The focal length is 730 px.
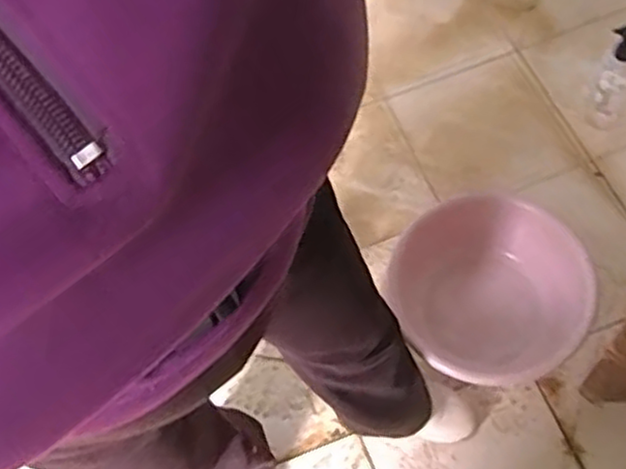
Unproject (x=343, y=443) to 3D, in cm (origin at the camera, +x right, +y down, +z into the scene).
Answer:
(5.2, 34.3, 119.3)

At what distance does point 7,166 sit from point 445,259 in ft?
3.879

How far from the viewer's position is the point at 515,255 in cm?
126.5

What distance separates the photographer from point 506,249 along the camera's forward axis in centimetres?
127.5

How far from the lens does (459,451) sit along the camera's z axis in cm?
116.3

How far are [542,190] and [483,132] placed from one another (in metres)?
0.176

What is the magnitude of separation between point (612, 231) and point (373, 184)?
17.81 inches

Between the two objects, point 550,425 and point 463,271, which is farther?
point 463,271

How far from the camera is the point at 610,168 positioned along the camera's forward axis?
1.400m

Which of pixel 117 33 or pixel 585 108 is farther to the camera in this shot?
pixel 585 108

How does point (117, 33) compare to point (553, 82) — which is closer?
point (117, 33)

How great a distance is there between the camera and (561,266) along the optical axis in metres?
1.220

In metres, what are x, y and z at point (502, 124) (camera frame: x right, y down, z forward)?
(0.391, -0.226, 1.491)

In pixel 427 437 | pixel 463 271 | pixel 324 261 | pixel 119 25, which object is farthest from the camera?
pixel 463 271

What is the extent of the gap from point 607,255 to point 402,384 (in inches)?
19.65

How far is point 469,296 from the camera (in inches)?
50.75

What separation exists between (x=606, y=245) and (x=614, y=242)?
19 mm

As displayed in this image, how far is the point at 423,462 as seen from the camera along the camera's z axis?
116.8 centimetres

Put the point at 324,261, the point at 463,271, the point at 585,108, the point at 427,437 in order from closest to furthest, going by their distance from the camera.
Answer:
the point at 324,261 < the point at 427,437 < the point at 463,271 < the point at 585,108

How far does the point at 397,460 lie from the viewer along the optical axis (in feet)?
3.861

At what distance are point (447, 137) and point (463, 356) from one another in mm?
449

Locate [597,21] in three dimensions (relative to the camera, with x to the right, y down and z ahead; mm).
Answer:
(598, -446, 1519)

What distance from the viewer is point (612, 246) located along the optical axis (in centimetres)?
130.9
